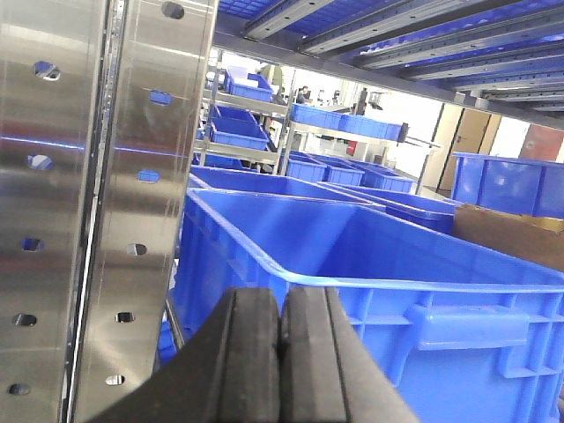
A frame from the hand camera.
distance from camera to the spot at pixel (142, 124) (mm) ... 250
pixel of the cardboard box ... (520, 233)
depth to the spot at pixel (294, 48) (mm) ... 962
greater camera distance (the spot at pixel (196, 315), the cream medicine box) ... no cream medicine box in this image
